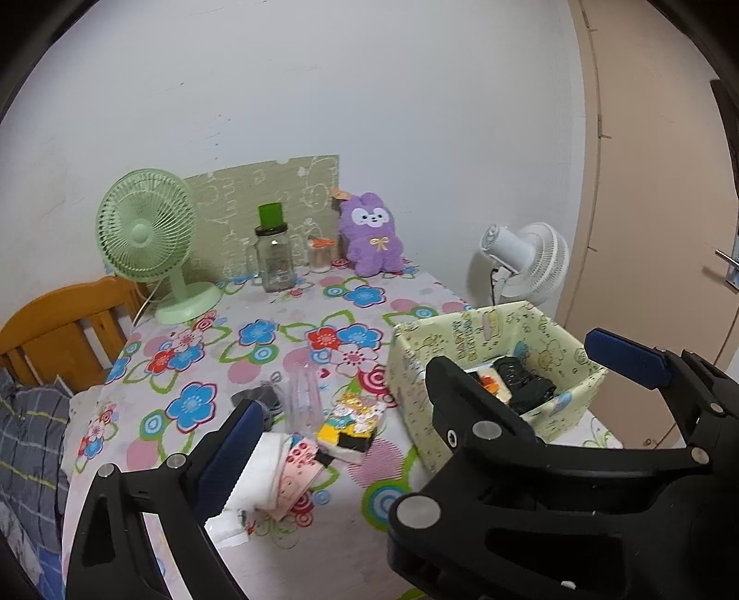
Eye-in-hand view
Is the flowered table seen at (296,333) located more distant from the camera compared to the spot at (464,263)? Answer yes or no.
no
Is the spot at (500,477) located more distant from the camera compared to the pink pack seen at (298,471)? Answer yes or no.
no
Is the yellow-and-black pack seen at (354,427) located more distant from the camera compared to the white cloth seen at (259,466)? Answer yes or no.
yes
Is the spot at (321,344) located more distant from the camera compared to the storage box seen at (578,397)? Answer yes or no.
yes
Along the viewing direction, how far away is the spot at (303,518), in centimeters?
roughly 20.7 cm
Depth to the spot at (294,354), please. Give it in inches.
roughly 16.2 in
